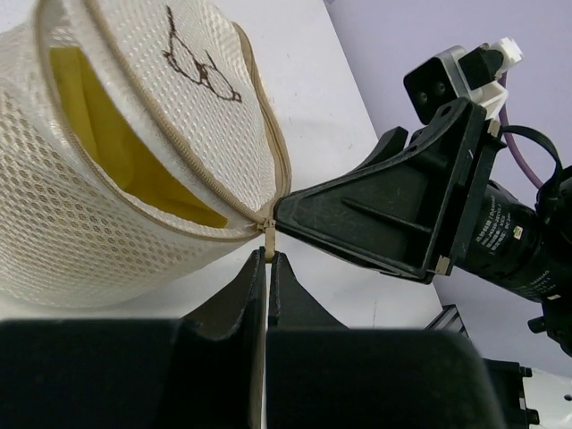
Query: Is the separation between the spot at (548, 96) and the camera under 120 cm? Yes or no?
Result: Yes
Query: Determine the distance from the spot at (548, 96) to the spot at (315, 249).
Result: Taking depth into account, the spot at (548, 96) and the spot at (315, 249) are 46.1 cm apart.
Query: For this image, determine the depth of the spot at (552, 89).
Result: The distance between the camera and the spot at (552, 89) comes out to 54.9 cm.
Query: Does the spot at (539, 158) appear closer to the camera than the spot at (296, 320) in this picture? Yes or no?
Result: No
